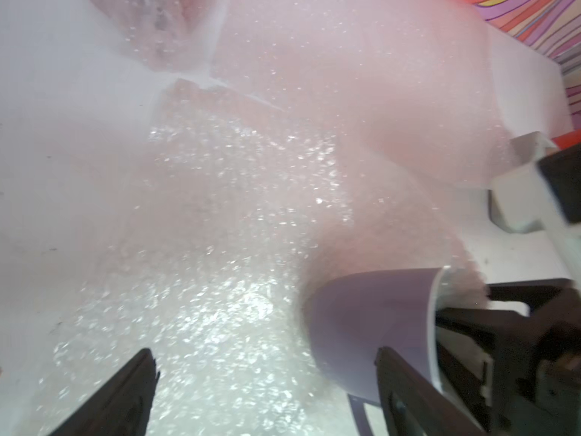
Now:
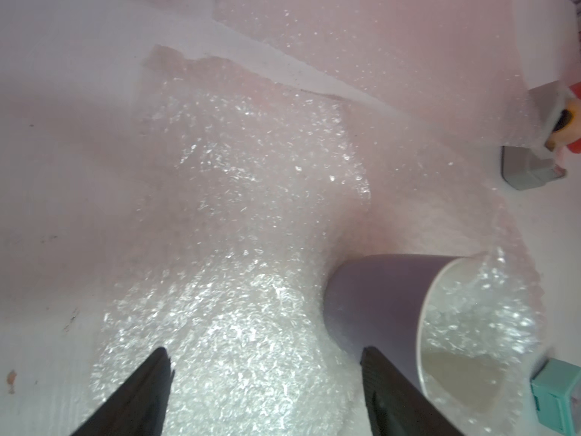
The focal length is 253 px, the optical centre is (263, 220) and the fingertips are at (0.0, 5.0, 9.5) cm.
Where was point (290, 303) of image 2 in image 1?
[270, 313]
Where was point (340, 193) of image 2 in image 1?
[325, 216]
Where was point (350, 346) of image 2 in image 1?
[325, 357]
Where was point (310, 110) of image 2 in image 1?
[305, 137]
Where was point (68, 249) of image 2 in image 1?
[64, 255]
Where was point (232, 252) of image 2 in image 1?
[215, 260]
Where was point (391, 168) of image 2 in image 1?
[375, 199]
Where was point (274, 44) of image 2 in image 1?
[261, 96]
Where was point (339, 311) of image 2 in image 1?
[316, 326]
